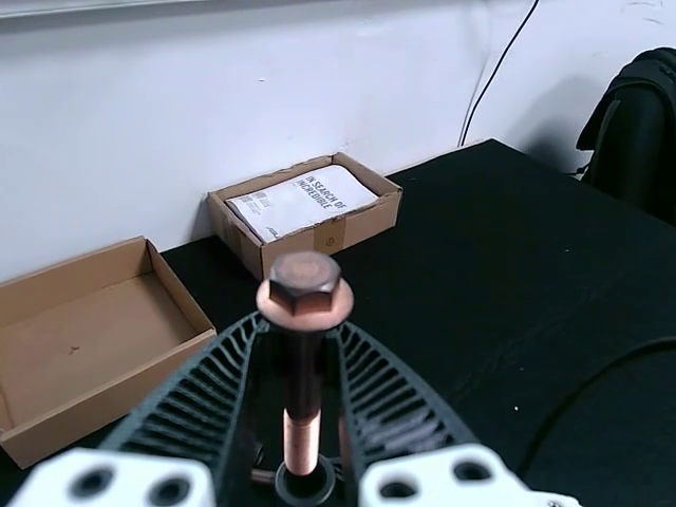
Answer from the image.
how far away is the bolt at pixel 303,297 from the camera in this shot 114 millimetres.
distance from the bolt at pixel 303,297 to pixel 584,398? 361 millimetres.
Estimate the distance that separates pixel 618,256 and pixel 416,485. 544 millimetres.
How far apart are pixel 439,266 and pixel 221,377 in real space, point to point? 432 millimetres.
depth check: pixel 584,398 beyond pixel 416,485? Yes.
